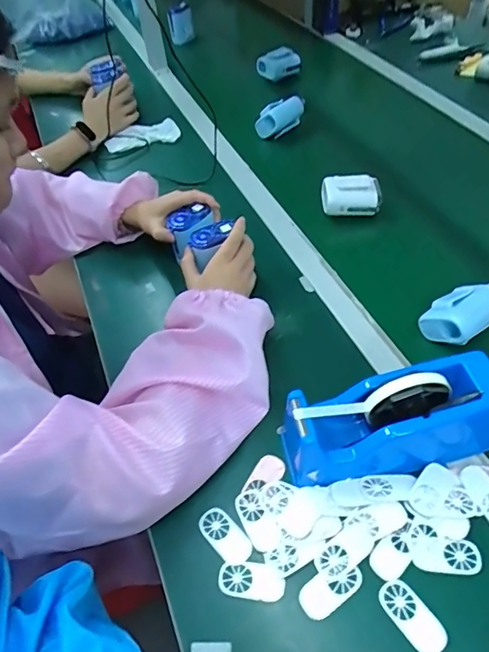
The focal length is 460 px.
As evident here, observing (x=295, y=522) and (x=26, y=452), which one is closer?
(x=26, y=452)

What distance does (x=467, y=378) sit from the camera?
0.426 m

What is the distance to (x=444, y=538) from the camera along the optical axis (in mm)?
421

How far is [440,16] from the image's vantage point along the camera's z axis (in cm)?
116.3

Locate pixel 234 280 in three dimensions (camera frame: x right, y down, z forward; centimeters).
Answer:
(-1.3, -6.0, 60.4)

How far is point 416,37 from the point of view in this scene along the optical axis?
112.1 cm

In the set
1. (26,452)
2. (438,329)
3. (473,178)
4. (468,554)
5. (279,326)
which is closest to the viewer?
(26,452)

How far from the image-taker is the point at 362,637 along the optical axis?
38.4cm

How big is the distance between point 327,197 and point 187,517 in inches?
19.43

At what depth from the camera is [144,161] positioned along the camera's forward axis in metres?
0.923

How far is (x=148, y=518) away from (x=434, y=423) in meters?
0.282

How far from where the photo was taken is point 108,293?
0.706m

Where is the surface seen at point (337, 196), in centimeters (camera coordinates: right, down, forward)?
(14.2, -19.7, 70.1)

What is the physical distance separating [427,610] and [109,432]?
316mm

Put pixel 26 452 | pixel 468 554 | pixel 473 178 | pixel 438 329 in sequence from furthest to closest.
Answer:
1. pixel 473 178
2. pixel 438 329
3. pixel 468 554
4. pixel 26 452

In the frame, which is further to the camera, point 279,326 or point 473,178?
point 473,178

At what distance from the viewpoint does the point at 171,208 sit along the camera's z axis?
2.139 ft

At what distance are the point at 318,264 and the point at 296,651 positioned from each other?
0.472 meters

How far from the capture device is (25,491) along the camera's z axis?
0.381 metres

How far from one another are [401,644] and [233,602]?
0.471 ft

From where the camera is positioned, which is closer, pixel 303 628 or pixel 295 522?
pixel 303 628

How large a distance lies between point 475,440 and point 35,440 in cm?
39.7

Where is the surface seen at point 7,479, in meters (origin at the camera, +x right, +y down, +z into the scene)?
(-0.190, 0.123, 0.369)
